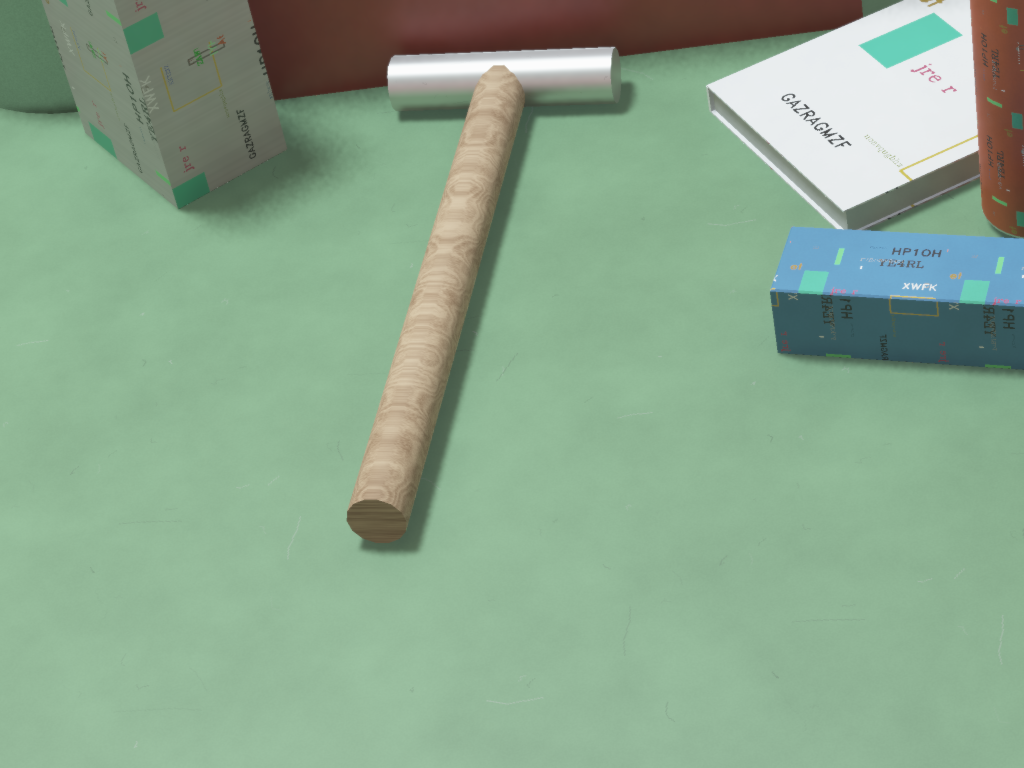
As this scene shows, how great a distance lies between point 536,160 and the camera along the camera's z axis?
125.1 centimetres

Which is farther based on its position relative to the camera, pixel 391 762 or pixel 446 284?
pixel 446 284

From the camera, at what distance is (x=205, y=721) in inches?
39.86

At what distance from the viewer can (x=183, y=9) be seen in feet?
3.985

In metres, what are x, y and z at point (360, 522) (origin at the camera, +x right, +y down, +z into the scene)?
(-0.061, 0.056, 1.064)

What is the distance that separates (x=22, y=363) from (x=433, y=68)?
0.808 ft

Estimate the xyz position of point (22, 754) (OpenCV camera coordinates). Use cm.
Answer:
(-18.8, 14.2, 101.5)

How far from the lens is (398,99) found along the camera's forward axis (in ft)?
4.214

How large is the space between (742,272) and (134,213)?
11.99 inches

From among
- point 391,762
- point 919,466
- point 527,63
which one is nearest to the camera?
point 391,762

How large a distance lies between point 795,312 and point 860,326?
27 millimetres

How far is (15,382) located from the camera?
118.8 cm

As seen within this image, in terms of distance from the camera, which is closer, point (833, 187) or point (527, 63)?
point (833, 187)

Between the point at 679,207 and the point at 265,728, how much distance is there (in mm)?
337

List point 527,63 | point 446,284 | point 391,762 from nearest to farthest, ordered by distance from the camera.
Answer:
point 391,762 → point 446,284 → point 527,63

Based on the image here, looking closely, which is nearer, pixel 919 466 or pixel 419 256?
pixel 919 466

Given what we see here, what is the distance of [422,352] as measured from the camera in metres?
1.118

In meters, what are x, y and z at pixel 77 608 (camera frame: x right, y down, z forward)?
(-0.176, 0.091, 1.071)

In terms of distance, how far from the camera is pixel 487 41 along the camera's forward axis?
1300 mm

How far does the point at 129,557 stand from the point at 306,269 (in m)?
0.188

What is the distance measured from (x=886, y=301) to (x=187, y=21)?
35.8 centimetres

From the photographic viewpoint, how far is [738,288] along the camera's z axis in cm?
115.5

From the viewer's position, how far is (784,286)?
1096 mm
